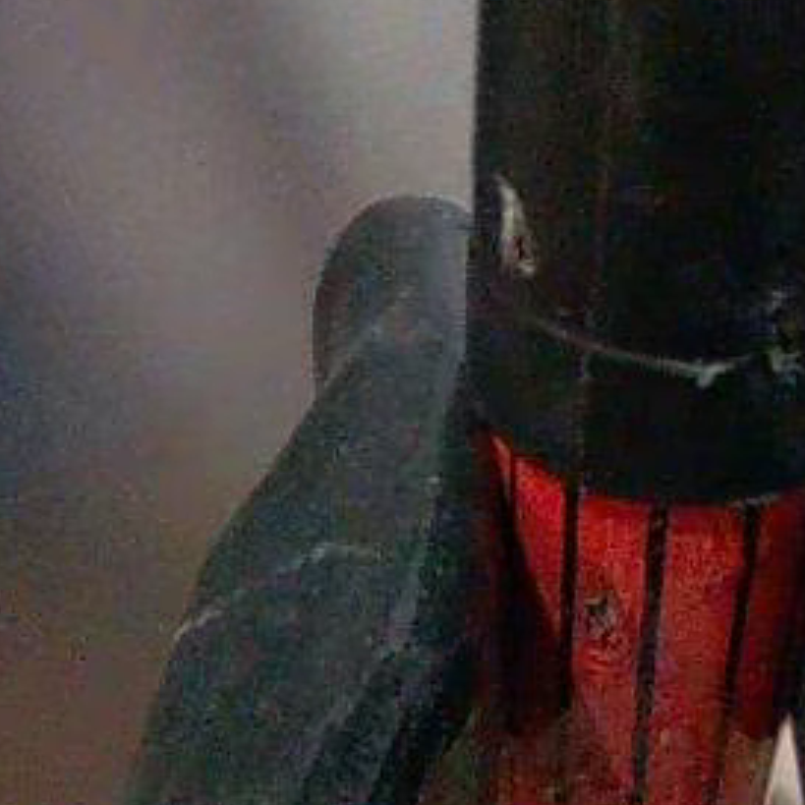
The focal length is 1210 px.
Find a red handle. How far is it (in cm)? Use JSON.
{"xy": [659, 617], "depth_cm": 6.9}
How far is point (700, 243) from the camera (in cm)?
5.8
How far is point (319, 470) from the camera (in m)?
0.069
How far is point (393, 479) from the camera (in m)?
0.067
